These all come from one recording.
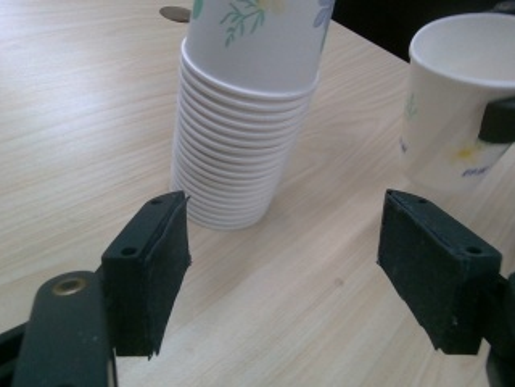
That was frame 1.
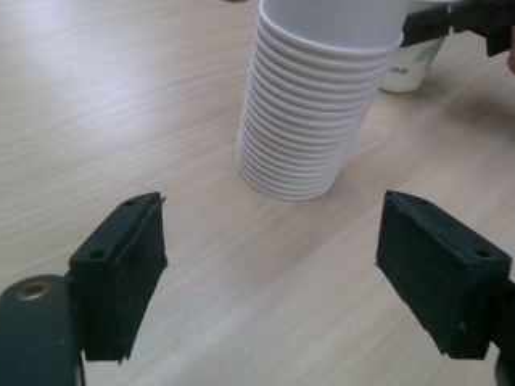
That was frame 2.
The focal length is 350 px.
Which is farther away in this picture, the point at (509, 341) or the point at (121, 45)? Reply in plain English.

Depth comparison of the point at (509, 341) and the point at (121, 45): the farther is the point at (121, 45).

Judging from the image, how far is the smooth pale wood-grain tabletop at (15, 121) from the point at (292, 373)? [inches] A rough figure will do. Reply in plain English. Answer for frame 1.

The estimated distance from the point at (292, 373) to the smooth pale wood-grain tabletop at (15, 121) is 10 inches.

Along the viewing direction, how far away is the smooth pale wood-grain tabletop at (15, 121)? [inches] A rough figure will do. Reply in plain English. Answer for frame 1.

The distance from the camera to the smooth pale wood-grain tabletop at (15, 121) is 10 inches.

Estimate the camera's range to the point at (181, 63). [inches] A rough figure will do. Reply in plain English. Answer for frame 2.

The distance from the camera to the point at (181, 63) comes out to 12 inches.

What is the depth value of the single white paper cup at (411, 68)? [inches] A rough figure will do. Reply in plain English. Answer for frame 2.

From where the picture was taken, the single white paper cup at (411, 68) is about 13 inches away.

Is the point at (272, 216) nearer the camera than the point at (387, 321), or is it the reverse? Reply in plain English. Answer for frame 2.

Of the point at (272, 216) and the point at (387, 321), the lower depth value goes to the point at (387, 321).

